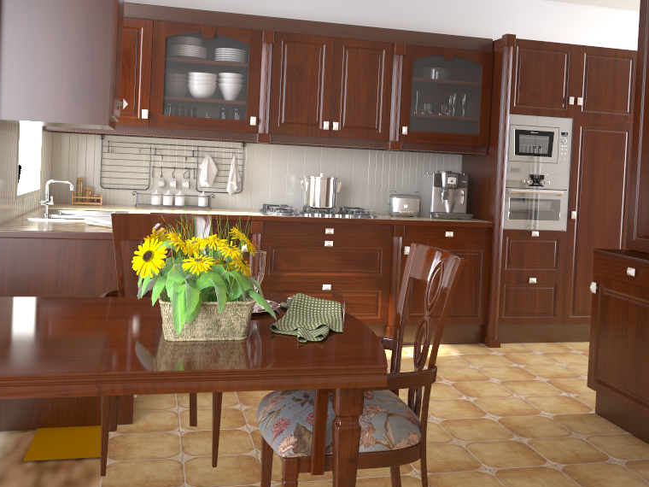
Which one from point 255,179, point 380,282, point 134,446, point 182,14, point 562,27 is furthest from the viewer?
point 562,27

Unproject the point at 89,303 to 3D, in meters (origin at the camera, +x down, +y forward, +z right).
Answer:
(0.15, 1.97, -0.60)

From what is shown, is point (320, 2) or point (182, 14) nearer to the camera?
point (182, 14)

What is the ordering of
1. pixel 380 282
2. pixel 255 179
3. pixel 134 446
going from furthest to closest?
pixel 255 179 > pixel 380 282 > pixel 134 446

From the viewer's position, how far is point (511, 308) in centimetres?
502

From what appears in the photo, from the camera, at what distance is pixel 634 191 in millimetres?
3528

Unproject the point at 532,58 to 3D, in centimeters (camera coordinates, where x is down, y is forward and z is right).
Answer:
(-122, 486, 138)

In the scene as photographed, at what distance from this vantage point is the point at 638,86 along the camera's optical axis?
11.5 ft

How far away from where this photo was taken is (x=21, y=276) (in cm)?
314

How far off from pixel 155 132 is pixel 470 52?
2.09 metres

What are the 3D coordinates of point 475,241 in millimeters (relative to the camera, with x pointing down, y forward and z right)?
(-14, 4910, 987)

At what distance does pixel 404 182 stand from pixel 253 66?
1.43m

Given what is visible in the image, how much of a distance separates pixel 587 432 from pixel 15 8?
3022 mm

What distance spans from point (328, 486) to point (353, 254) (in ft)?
7.05

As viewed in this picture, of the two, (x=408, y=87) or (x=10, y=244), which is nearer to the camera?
(x=10, y=244)

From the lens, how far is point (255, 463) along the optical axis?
9.63 feet

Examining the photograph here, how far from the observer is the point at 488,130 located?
497 cm

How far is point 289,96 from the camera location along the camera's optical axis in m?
4.66

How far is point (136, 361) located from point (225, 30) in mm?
3440

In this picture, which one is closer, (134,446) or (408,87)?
(134,446)

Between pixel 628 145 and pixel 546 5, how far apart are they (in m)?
1.24

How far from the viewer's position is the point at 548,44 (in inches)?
192

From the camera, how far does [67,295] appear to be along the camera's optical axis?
3.19 m
